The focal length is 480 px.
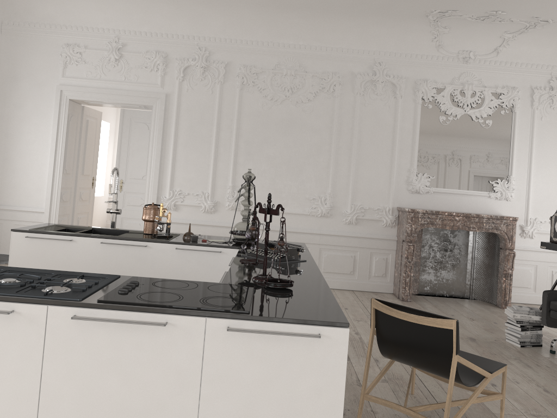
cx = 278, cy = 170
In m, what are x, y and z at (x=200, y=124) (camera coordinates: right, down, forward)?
(-1.12, -0.66, 6.92)

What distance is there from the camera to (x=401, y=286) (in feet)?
21.4

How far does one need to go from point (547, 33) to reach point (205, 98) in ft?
16.0

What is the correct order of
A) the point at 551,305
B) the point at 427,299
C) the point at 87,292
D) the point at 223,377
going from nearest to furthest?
the point at 223,377 → the point at 87,292 → the point at 551,305 → the point at 427,299

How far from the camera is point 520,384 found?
12.5ft

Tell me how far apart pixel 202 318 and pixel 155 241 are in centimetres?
215

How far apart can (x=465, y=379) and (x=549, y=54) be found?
5.75m

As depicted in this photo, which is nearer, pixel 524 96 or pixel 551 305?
pixel 551 305

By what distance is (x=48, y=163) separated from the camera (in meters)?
6.88

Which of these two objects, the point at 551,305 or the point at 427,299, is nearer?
the point at 551,305

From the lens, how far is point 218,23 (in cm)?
687

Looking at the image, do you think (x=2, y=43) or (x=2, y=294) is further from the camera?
(x=2, y=43)

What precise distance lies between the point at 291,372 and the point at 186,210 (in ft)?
16.9

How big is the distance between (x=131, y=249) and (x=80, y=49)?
4132mm

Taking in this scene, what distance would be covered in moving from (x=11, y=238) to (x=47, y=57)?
3.86 metres

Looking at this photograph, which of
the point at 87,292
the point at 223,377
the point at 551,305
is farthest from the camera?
the point at 551,305

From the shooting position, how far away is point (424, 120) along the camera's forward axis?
6971 millimetres

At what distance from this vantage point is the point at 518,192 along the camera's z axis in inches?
274

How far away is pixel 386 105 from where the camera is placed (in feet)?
22.8

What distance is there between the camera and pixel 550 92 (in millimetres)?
6953

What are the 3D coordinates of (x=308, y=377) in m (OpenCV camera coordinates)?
(0.12, 0.83, 1.92)

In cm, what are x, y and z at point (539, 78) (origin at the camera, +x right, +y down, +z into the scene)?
(381, -134, 701)

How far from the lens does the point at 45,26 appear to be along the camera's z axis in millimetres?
6911
